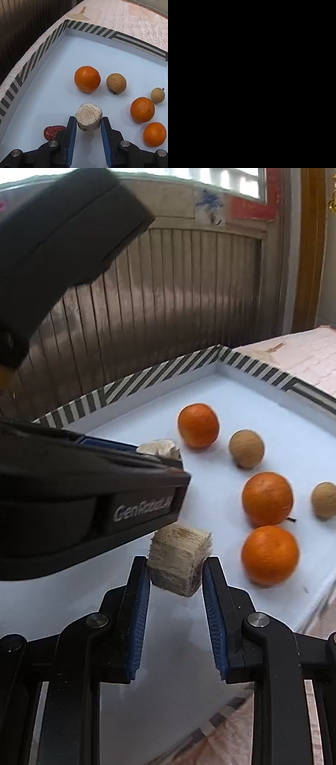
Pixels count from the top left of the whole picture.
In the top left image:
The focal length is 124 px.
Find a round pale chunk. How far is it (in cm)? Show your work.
Position in the image: (89, 117)
Endpoints: (84, 131), (92, 103)
Span in pixels = √((92 - 84)² + (131 - 103)²) = 29 px
Real span ≈ 2.8 cm
Distance from the camera = focal length × real span / span in pixels = 124 × 2.8 / 29 = 12.0 cm
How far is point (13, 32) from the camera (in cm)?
29.2
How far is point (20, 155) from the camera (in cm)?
6.2
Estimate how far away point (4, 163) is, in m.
0.053
